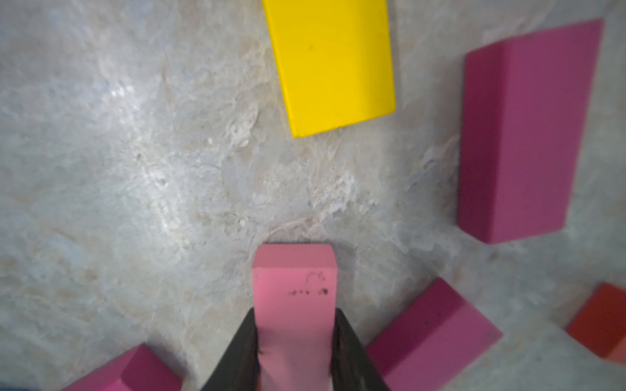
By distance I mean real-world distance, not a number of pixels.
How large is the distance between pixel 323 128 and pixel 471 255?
8.9 cm

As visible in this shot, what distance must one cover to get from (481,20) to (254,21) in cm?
7.5

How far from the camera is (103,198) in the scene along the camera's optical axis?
79mm

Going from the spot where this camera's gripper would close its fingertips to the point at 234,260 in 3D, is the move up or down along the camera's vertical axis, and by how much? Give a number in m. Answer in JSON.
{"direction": "up", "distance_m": 0.026}

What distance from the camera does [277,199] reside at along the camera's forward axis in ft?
0.27

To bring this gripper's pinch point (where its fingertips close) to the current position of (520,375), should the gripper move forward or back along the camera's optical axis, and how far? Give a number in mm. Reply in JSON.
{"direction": "forward", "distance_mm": 28}

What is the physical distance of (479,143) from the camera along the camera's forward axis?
75mm

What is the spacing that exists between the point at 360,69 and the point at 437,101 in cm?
3.7

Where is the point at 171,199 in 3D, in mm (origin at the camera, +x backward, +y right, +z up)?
(-81, -47, -1)

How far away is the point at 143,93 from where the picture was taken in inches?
2.82

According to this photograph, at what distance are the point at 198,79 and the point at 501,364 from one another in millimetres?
195

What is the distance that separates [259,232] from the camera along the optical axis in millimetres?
87

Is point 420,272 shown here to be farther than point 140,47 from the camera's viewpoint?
Yes

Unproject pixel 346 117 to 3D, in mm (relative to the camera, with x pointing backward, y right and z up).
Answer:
(-64, 14, 21)

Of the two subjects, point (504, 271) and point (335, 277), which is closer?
point (335, 277)

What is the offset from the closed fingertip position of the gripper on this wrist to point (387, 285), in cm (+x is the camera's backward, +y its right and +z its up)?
(-0.3, 3.9, 1.3)

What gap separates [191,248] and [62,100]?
61 mm

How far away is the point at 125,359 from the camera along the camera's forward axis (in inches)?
3.60

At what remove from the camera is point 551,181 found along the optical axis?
0.07m

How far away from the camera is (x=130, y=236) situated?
8.4 centimetres

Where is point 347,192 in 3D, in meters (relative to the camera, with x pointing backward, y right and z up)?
(-0.084, 0.018, 0.001)

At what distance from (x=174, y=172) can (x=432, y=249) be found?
4.26 inches

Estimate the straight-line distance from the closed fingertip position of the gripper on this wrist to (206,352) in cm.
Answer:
4.7

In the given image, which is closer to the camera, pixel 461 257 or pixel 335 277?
pixel 335 277

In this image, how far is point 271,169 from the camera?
0.265 feet
